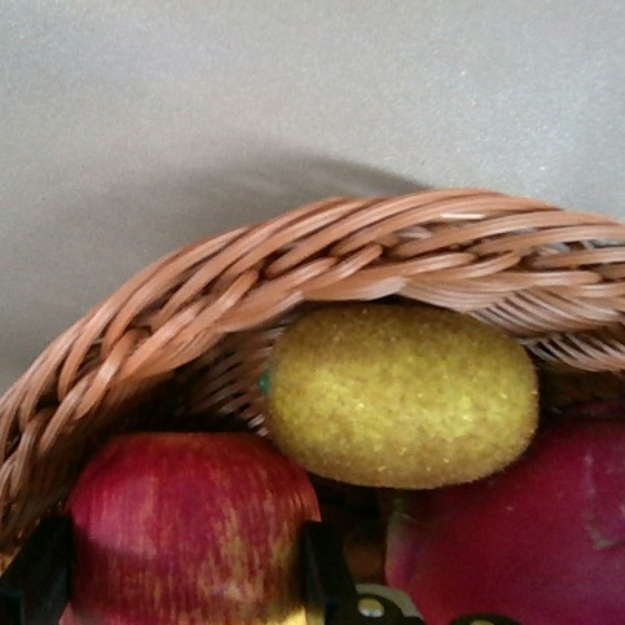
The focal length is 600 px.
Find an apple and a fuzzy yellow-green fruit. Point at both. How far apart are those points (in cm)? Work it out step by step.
Apple: pixel (189, 547), depth ~ 13.6 cm
Fuzzy yellow-green fruit: pixel (400, 394), depth ~ 13.0 cm
Difference in the image plane ~ 5.8 cm
Depth difference = 13.6 - 13.0 = 0.6 cm
Straight-line distance = sqrt(difference in the image plane**2 + depth difference**2) = sqrt(5.8**2 + 0.6**2) = 5.8 cm
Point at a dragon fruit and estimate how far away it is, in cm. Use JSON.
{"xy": [559, 523], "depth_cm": 13.1}
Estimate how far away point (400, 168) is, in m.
0.176
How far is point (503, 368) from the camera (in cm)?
13.4
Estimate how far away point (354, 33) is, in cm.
16.3
